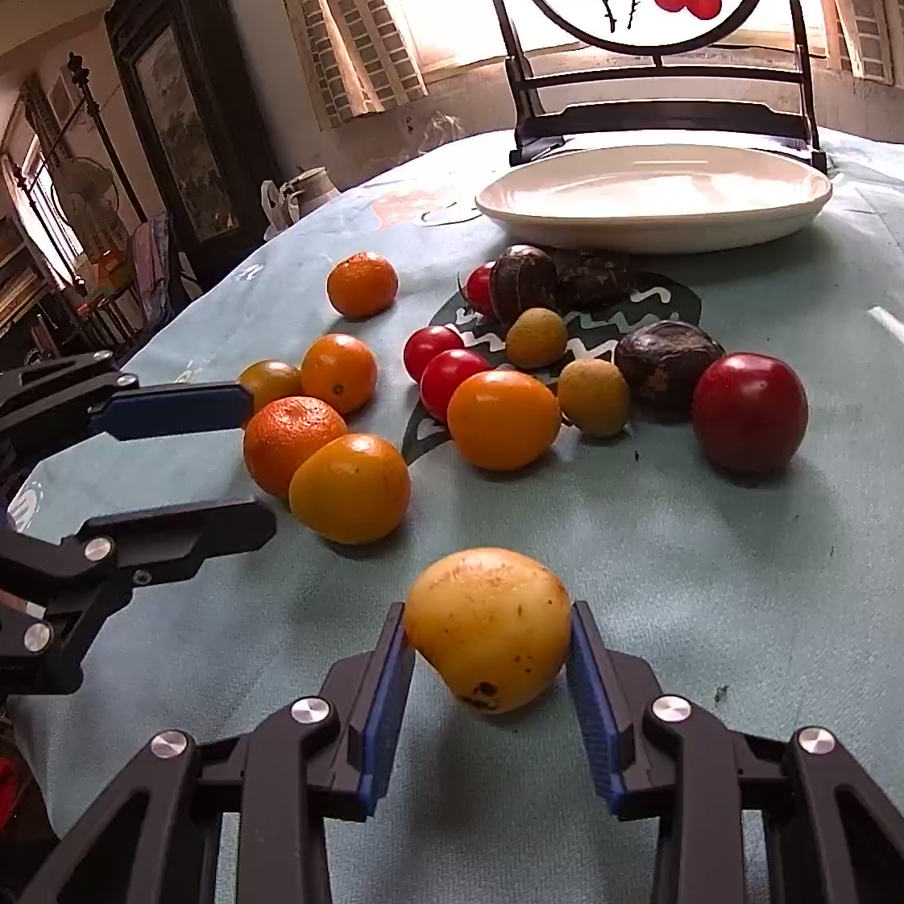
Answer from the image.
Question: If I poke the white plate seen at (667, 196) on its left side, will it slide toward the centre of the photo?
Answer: No

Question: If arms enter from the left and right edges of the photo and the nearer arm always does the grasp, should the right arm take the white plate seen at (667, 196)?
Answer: Yes

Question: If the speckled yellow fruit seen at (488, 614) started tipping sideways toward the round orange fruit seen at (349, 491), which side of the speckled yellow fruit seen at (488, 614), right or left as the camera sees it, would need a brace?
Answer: Left

